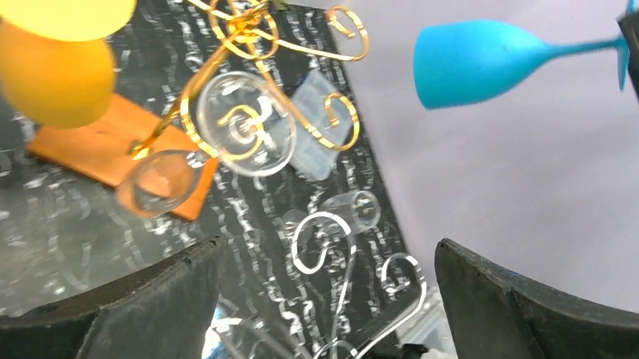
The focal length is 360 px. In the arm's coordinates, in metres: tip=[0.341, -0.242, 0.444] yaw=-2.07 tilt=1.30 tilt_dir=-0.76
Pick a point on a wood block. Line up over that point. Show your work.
Wood block: at (87, 148)
Where the gripper would land: (102, 293)
Error right in the image ≈ -0.054 m
Error up in the image ≈ 0.174 m
Image right, in the arm's axes = (cos(yaw), sin(yaw)) = (cos(-2.07), sin(-2.07)) = (-0.479, -0.878)
Image up, in the arm's axes = (-sin(yaw), cos(yaw)) = (0.878, -0.479)
Move = error right · image right + error up · image up = -0.054 · (-0.479, -0.878) + 0.174 · (0.878, -0.479) = (0.179, -0.036) m
Target = tip + move = (0.341, -0.242) + (0.179, -0.036) = (0.520, -0.278) m
Distance to move = √(0.179² + (-0.036)²) = 0.183 m
Already lined up (within 0.02 m)? 0.183 ≥ 0.02, so no
